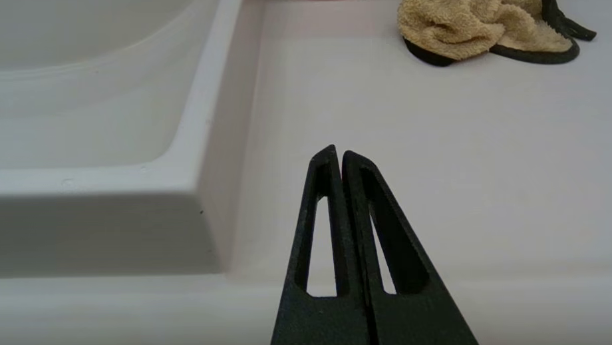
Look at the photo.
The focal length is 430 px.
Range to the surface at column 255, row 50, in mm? 332
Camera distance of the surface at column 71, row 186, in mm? 192
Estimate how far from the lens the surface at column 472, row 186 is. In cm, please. 24.5
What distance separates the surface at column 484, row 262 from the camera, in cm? 21.2
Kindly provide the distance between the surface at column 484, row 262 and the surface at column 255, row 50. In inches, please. 8.8
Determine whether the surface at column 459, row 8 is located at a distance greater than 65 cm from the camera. No.
